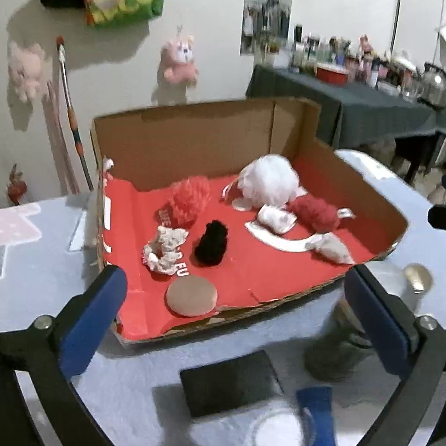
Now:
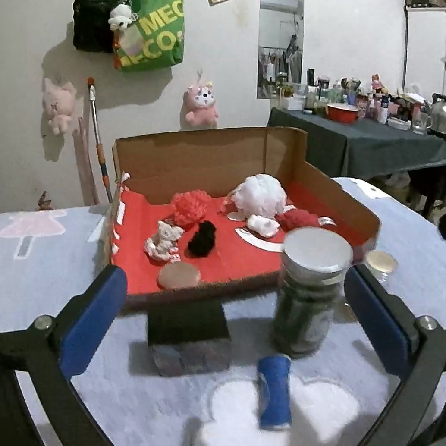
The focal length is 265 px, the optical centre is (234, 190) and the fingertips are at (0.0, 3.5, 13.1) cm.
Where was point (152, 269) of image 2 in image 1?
[157, 287]
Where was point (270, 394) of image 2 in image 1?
[316, 428]
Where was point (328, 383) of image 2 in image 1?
[367, 403]
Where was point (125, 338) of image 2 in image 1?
[145, 383]
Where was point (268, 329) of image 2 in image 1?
[302, 353]
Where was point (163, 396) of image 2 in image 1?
[202, 444]
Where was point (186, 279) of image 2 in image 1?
[202, 301]
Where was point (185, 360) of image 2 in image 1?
[221, 404]
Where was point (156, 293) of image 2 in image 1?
[170, 322]
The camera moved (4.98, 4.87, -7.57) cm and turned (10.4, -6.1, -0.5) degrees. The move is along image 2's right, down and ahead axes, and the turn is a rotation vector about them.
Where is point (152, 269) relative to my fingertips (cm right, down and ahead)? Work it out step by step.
In image 1: (157, 287)
Lens distortion: large, but it has little effect on this depth
With the camera's turn undone = (157, 287) rotated by (-10.4, 6.1, 0.5) degrees = (180, 342)
Shift in y = 342 - 269 = 73 px
Pixels from centre = 342 - 190 = 152 px
Depth = (focal length * move down - pixels from centre * move ahead) / shift = (265 * 4.87 - 152 * (-7.57)) / 73 = (1290.55 - (-1150.64)) / 73 = 2441.19 / 73 = 33.4 cm
Right of the camera ~ -11.0 cm
Down from the camera ~ 10.6 cm
Offset = (right, down, depth) - fingertips = (-11.0, 10.6, 33.4) - (0.0, 3.5, 13.1) = (-11.0, 7.1, 20.3) cm
If I closed now, would that point be between the fingertips? no
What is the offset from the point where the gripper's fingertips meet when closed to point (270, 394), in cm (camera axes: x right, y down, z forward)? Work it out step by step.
In image 1: (316, 428)
Lens distortion: too large to triangulate
Depth ~ 17.6 cm
Right of the camera ~ 3.1 cm
Down from the camera ~ 17.5 cm
Offset = (right, down, depth) - fingertips = (3.1, 17.5, 17.6) - (0.0, 3.5, 13.1) = (3.1, 14.0, 4.5) cm
If I closed now, would that point be between the fingertips? no
